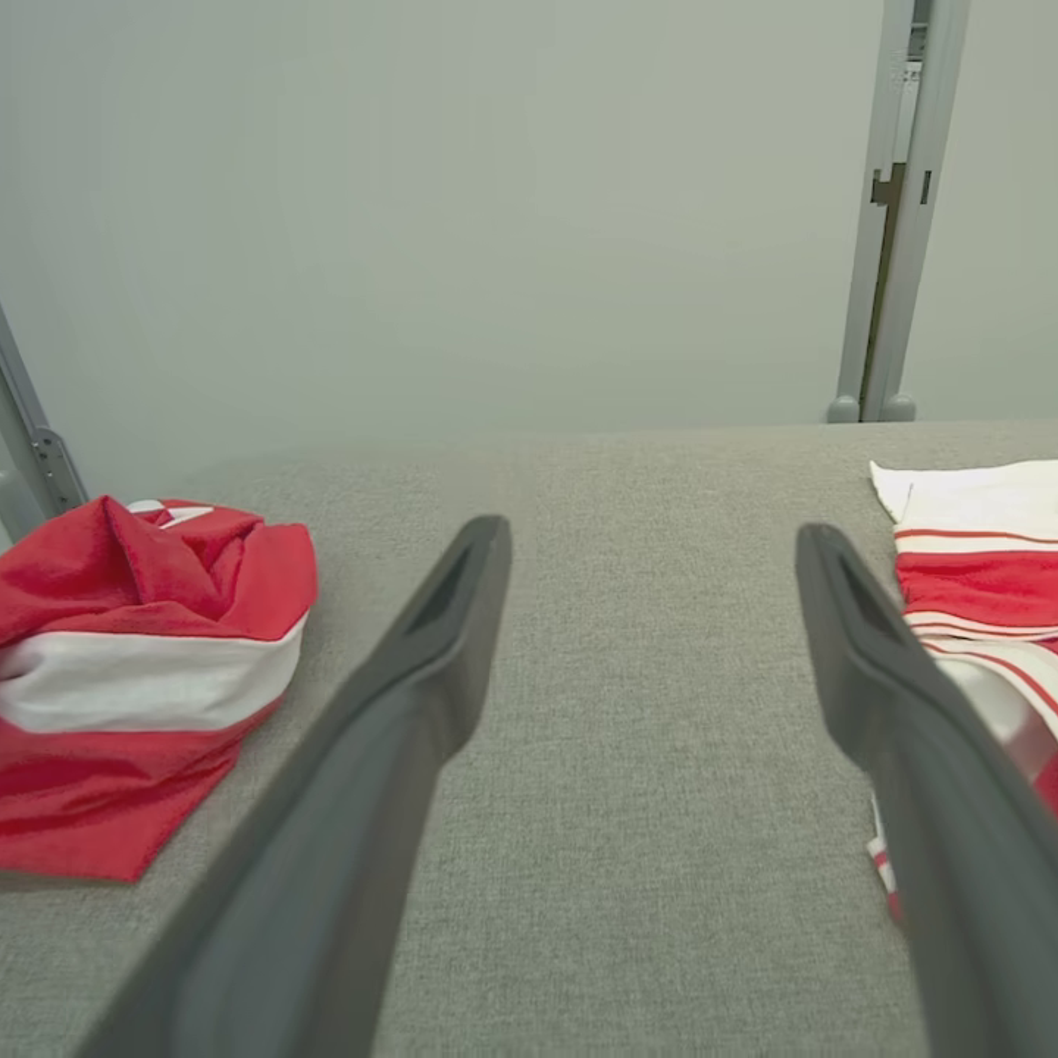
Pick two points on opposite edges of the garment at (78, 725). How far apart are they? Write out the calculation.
Real size ≈ 12.2 cm
Edge pixels: (57, 873), (110, 500)
Size in pixels = √((110 - 57)² + (873 - 500)²) = 377 px
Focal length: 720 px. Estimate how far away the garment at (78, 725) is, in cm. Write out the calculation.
Depth = focal length · real size / size in pixels = 720 · 12.2 / 377 = 23.3 cm
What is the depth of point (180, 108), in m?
0.70
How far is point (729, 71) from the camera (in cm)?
71.6
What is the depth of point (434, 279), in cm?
79.9
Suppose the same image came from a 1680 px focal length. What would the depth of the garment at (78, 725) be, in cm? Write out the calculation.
Depth = focal length · real size / size in pixels = 1680 · 12.2 / 377 = 54.4 cm
